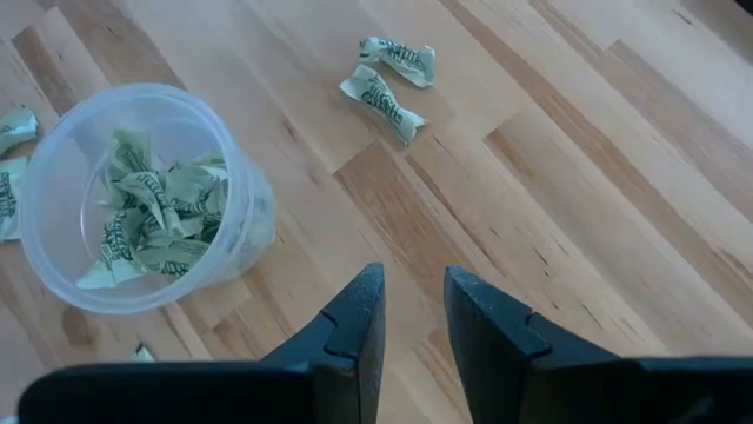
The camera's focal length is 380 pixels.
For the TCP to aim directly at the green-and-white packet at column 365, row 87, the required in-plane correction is 2.3 cm to the left and 4.5 cm up.
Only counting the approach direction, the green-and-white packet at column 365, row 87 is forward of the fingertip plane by 17.3 cm.
